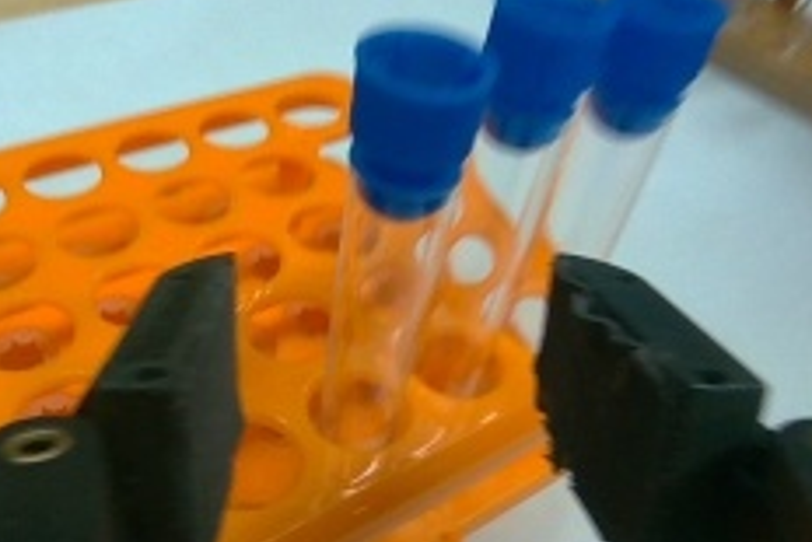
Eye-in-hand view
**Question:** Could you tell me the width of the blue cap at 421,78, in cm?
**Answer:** About 1.5 cm, judging by the image.

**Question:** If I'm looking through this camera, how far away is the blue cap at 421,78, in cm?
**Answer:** Roughly 8.9 cm from the viewpoint.

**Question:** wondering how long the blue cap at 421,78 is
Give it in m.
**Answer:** Somewhere around 0.022 m.

